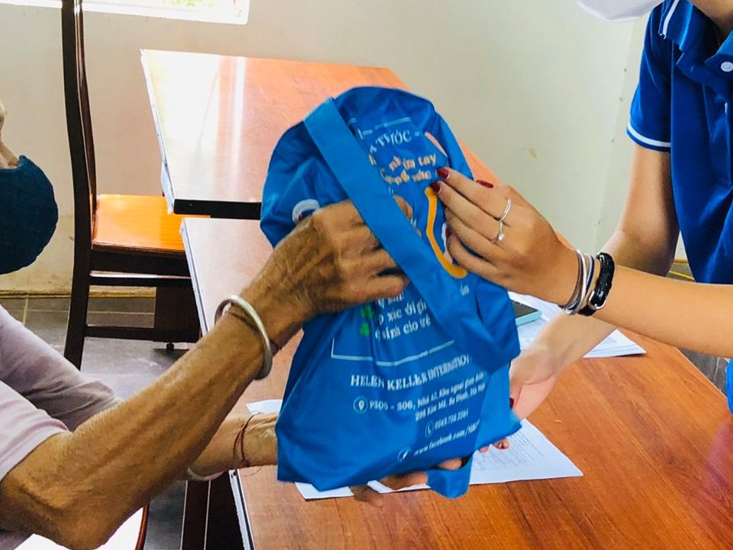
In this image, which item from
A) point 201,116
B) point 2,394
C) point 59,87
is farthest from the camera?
point 59,87

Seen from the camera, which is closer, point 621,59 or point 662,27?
point 662,27

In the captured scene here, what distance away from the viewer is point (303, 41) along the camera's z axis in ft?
13.0

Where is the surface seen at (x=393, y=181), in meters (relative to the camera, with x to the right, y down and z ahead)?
(0.02, -0.08, 1.09)

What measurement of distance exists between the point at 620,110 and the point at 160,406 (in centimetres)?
323

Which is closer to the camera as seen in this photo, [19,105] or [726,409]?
[726,409]

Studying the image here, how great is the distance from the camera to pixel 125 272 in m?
3.04

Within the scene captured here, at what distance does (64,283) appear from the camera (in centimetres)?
402

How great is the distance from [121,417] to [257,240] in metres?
1.03

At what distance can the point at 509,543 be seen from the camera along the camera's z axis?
1278mm

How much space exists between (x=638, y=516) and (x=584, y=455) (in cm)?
15

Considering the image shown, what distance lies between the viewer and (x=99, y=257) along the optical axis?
297 centimetres

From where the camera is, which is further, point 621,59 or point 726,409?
point 621,59

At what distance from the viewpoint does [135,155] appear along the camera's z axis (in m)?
3.95

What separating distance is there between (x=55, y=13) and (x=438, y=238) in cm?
290

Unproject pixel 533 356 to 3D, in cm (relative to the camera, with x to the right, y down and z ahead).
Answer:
(20, 10, 150)

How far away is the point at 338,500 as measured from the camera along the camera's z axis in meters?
1.33

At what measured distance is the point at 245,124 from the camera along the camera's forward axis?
291 cm

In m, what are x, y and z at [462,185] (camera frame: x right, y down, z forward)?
(0.09, -0.08, 1.12)

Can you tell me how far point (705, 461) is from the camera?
1482mm

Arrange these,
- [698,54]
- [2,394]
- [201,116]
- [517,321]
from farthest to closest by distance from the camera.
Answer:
[201,116] > [517,321] > [698,54] > [2,394]

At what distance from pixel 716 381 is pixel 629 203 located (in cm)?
215

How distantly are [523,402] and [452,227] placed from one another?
1.44ft
